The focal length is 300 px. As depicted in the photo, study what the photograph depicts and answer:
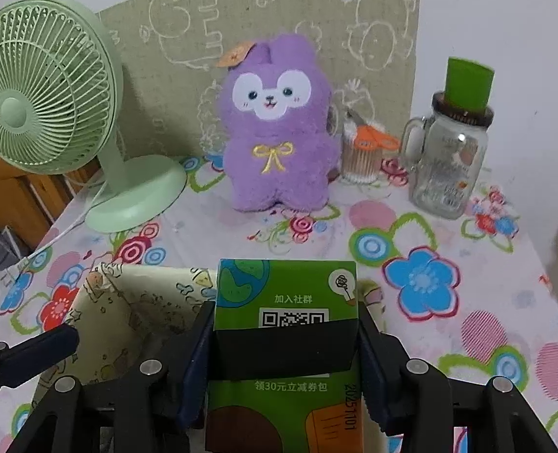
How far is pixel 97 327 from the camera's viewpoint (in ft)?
0.59

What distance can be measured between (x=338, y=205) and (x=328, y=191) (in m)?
0.02

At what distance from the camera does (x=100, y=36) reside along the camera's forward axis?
19.5 centimetres

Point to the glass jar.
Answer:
(450, 163)

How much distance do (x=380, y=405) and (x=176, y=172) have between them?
0.43m

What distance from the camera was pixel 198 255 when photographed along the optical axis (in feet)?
1.08

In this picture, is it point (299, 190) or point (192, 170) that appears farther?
point (192, 170)

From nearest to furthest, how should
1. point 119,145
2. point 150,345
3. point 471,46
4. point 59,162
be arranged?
point 150,345
point 59,162
point 471,46
point 119,145

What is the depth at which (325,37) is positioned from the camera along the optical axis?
338mm

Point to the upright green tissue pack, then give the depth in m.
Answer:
(285, 314), 0.099 m

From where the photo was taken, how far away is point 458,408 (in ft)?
0.19

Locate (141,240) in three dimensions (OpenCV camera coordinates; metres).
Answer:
(-0.174, 0.017, 0.352)

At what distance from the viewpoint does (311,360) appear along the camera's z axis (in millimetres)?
90

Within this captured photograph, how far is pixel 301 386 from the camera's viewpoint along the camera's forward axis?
0.09 meters

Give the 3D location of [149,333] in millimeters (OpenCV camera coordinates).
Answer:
(-116, 95, 239)

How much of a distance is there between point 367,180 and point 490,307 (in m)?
0.23

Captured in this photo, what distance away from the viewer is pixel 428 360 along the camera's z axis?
0.21 metres

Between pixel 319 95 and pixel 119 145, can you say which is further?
pixel 119 145

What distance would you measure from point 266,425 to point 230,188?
1.179 feet
